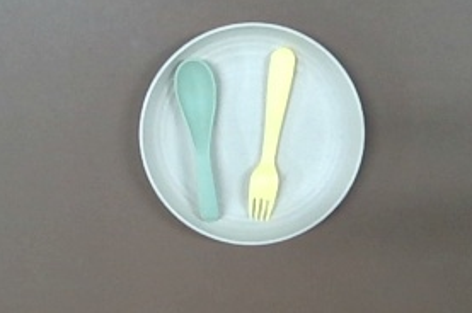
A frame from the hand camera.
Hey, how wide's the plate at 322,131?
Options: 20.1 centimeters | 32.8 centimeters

20.1 centimeters

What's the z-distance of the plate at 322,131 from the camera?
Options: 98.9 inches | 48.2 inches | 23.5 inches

23.5 inches

